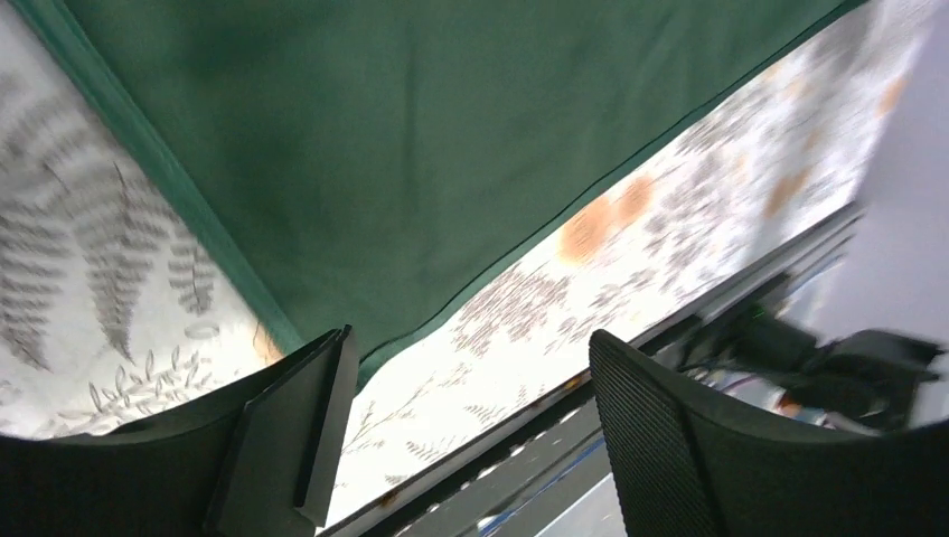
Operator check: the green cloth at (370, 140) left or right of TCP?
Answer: Hmm, left.
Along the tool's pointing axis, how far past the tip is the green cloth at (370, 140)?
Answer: 5.1 cm.
